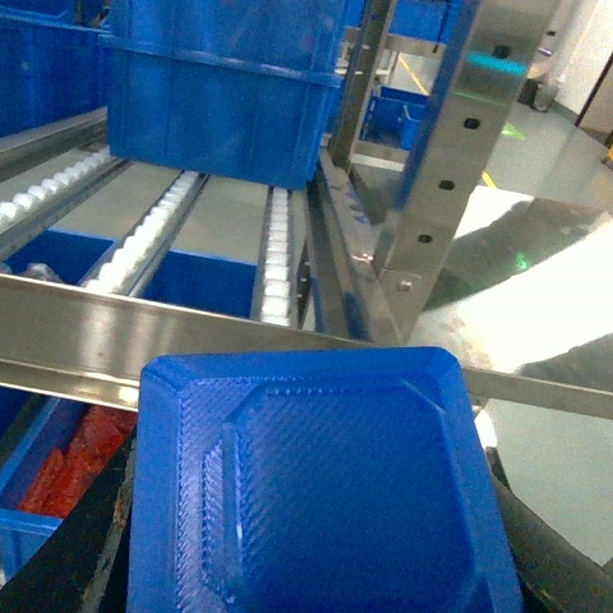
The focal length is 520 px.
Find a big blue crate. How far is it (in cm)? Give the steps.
Position in the image: (309, 479)
Opposite edges: (136, 480), (489, 480)
Apparent span = 489 - 136 = 353 px
Real span ≈ 4.4 cm
Distance from the camera = focal length · real span / apparent span = 520 · 4.4 / 353 = 6.5 cm
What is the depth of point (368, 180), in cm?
99.9
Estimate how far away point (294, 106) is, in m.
0.74
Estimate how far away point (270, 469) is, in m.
0.06
